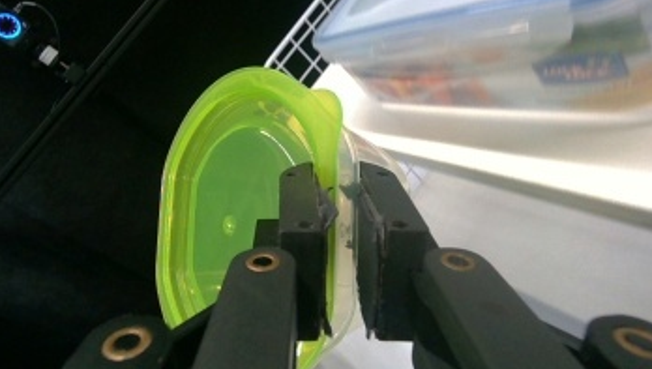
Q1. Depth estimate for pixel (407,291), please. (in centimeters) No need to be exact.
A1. I'd estimate 9 centimeters.

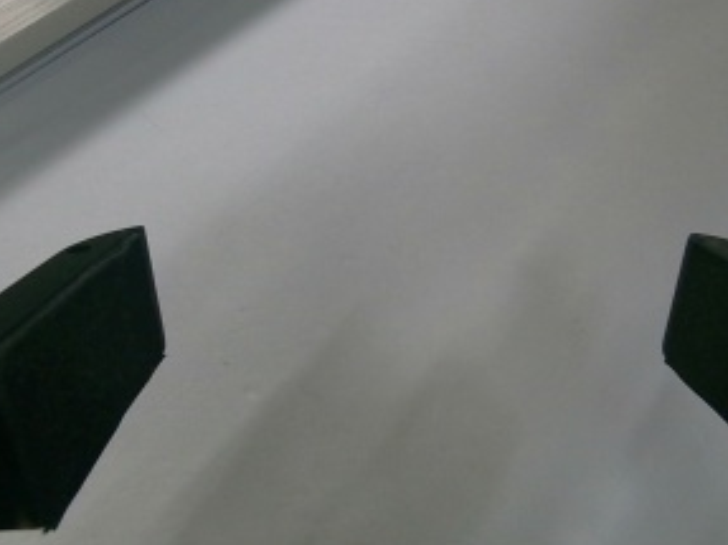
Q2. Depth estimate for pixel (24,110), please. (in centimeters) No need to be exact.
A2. I'd estimate 19 centimeters.

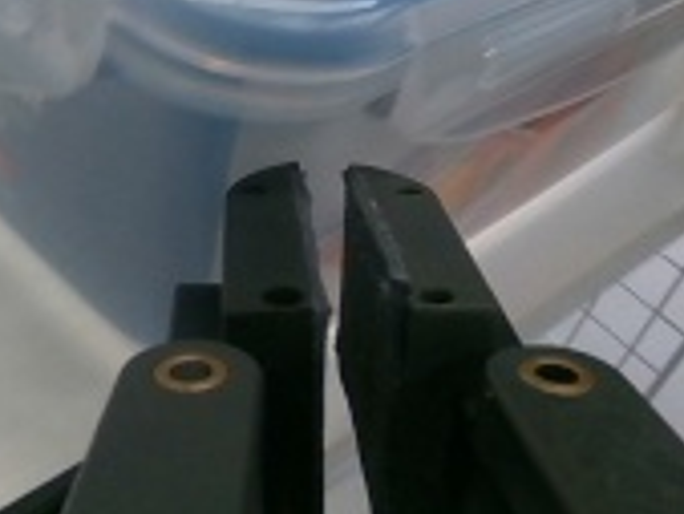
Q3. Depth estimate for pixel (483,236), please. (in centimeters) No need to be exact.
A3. I'd estimate 18 centimeters.

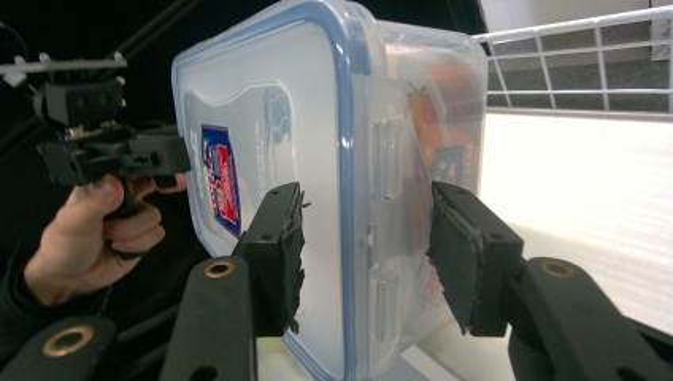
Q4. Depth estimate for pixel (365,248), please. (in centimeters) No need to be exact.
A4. I'd estimate 9 centimeters.

